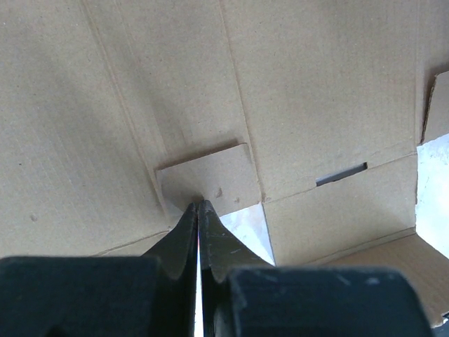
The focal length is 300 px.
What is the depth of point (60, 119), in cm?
12.2
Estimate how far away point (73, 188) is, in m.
0.134
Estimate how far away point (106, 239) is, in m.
0.146
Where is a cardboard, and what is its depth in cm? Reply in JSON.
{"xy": [216, 178], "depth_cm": 14.5}
